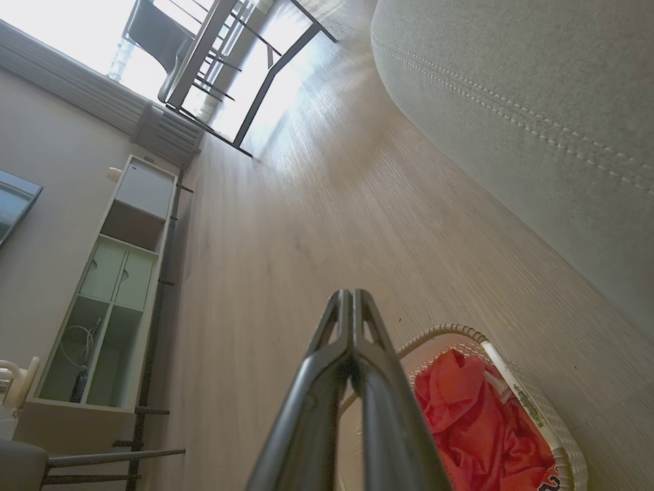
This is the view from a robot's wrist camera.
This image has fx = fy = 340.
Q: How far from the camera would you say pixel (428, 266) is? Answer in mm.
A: Approximately 627mm.
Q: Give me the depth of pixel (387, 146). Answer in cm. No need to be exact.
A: Approximately 88cm.
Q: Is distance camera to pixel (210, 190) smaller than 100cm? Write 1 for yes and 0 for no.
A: 0
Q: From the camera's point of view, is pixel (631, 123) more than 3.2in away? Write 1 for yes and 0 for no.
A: 1
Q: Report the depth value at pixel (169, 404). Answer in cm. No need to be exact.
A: Approximately 152cm.
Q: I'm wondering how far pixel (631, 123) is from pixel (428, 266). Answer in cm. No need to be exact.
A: Approximately 49cm.
